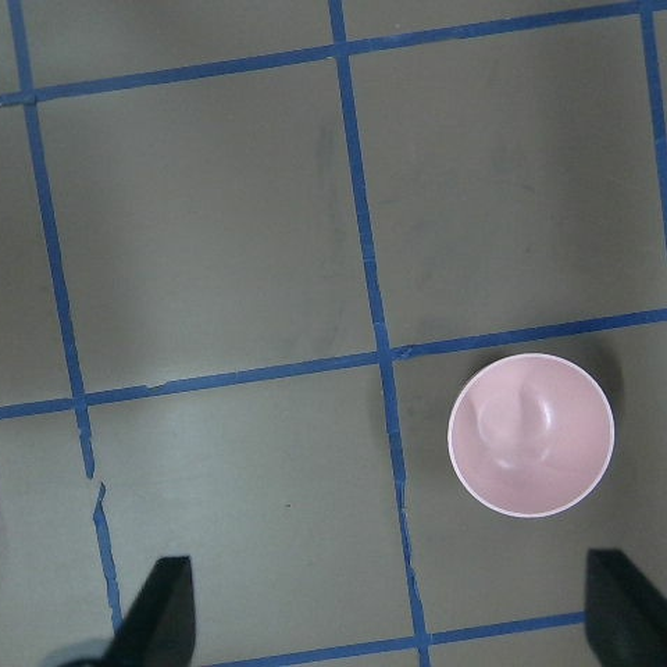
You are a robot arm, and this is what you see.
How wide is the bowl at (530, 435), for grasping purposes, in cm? about 11.8 centimeters
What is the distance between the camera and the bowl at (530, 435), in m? about 0.513 meters
